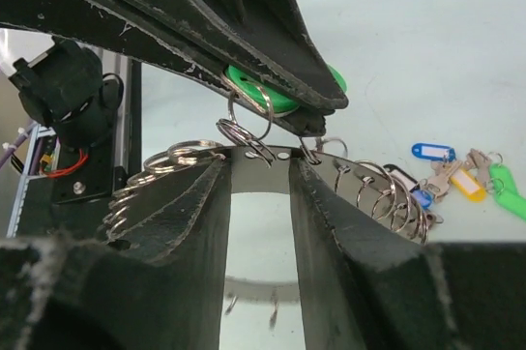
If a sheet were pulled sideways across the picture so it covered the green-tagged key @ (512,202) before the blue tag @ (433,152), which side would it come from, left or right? Right.
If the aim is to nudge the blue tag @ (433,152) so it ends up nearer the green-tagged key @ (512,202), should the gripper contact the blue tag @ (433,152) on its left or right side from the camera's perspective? Left.
